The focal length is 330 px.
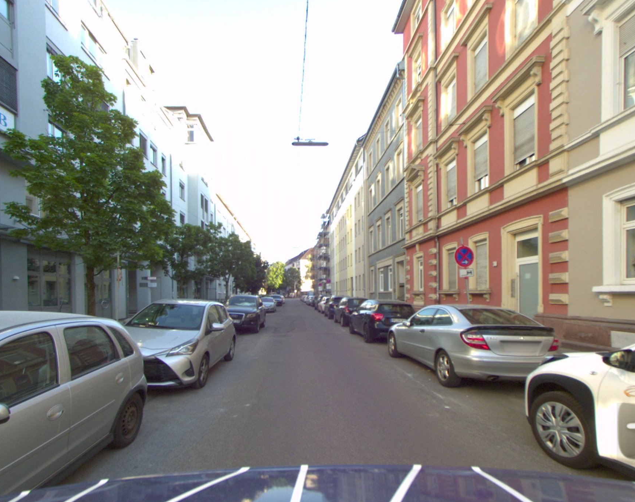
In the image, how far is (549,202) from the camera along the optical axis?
30.5 feet

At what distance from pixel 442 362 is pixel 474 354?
74 cm

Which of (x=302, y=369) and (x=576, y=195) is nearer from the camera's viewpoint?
(x=302, y=369)

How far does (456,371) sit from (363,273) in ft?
88.6

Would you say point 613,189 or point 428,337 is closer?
point 428,337

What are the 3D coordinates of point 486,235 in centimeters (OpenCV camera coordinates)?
(587, -48, 1209)

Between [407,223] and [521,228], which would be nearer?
[521,228]

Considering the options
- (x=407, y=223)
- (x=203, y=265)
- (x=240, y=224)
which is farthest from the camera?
(x=240, y=224)

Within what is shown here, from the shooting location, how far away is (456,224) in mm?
14108

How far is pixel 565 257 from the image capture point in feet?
28.0

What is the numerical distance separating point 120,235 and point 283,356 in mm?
5346

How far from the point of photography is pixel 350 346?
10.7 m

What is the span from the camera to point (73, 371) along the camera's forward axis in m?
2.67

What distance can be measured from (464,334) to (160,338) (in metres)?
5.06

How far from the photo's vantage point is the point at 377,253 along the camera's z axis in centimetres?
2705

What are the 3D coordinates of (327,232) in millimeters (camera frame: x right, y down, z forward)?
(1724, -3013, 59235)

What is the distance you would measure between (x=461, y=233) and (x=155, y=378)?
1255 centimetres

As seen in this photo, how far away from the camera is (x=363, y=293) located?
103 ft

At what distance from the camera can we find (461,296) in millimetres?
13623

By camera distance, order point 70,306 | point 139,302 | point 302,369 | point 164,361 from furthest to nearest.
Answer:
1. point 139,302
2. point 70,306
3. point 302,369
4. point 164,361

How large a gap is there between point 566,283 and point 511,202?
3209 mm

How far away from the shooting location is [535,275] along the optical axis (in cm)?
996

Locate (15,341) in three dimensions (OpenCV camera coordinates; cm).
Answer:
(-236, 70, 245)
